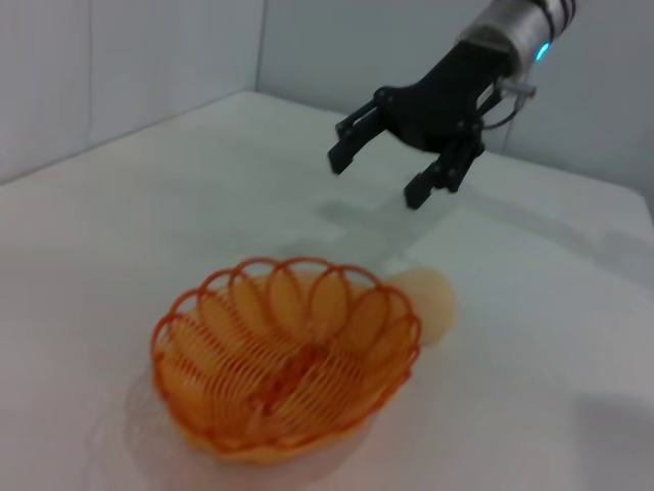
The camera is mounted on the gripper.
Give the depth of point column 432, row 344 relative to the camera. In cm, please. -> 44.7cm
Distance of point column 80, row 90 from the lens (cm)? -> 60.1cm
In terms of distance from the camera, does point column 395, row 442 exceed point column 609, row 98? Yes or no? -> no
Relative to the camera, is point column 502, row 113 farther off than point column 499, row 293? Yes or no? -> yes
